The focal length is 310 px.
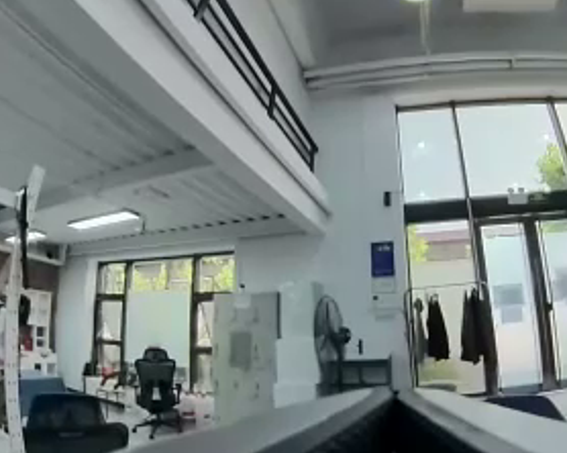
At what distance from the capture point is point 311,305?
3.63 m

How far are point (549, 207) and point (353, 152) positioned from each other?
116.84 inches

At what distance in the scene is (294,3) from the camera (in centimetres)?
370.2

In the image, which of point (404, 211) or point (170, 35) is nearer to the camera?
point (170, 35)

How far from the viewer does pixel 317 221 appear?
12.631ft

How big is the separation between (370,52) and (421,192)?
2584 millimetres

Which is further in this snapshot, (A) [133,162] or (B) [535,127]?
(B) [535,127]

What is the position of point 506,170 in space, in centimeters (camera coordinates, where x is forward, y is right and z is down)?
(360.6, 314.4, -87.4)

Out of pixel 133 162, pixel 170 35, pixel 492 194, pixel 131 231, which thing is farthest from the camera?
pixel 131 231

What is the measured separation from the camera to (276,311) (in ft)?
12.09

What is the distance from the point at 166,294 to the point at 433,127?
512.1 cm

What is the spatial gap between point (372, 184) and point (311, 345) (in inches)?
88.62

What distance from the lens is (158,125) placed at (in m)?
2.49

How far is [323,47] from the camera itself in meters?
4.78

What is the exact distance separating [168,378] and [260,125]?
332.3 centimetres

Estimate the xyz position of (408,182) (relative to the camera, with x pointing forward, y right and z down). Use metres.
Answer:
(4.129, 1.753, -0.652)

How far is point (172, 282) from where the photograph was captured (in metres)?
5.32

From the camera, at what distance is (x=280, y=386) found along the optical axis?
329.9 cm

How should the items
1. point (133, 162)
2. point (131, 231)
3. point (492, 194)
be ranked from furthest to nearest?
point (131, 231), point (492, 194), point (133, 162)

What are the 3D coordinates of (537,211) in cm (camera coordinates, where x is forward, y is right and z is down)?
(322.5, 339.5, -24.7)

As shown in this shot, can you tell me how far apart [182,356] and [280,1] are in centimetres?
518.0

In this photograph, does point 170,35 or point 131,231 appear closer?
point 170,35

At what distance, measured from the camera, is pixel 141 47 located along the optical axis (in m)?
1.53
